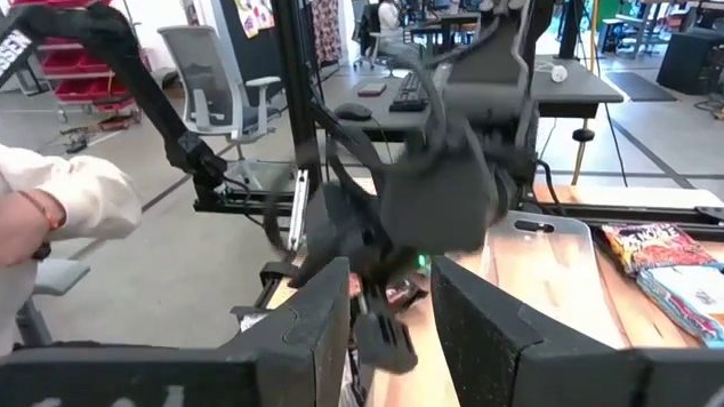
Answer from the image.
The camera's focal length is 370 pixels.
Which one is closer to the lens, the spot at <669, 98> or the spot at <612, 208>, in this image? The spot at <612, 208>.
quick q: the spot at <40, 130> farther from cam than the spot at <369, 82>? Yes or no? Yes.
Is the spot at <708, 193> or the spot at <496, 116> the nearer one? The spot at <496, 116>.
